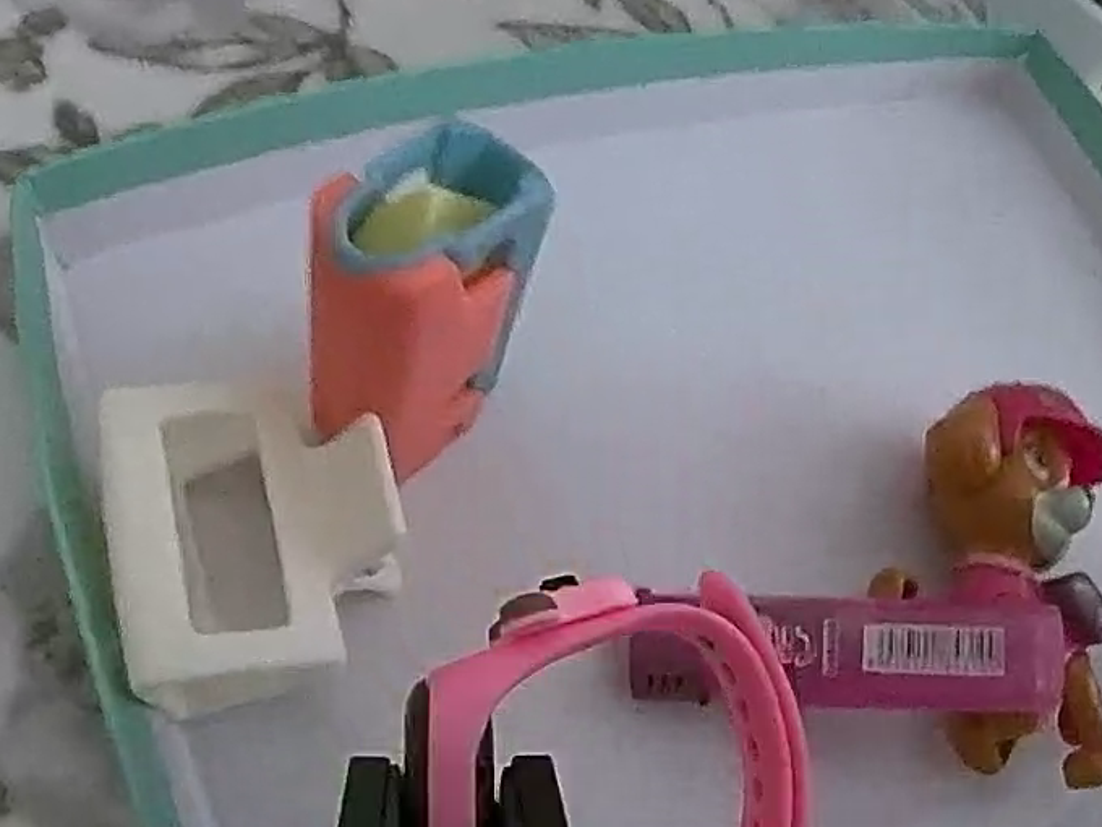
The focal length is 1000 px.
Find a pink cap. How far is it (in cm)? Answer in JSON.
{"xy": [1033, 411], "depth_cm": 16.6}
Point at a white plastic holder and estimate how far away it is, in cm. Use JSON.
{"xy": [224, 539], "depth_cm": 15.5}
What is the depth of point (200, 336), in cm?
19.1
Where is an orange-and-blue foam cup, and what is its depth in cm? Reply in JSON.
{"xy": [418, 312], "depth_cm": 12.9}
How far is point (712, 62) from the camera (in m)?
0.210
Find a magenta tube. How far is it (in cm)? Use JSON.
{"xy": [913, 660], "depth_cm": 15.1}
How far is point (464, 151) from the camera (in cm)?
13.6
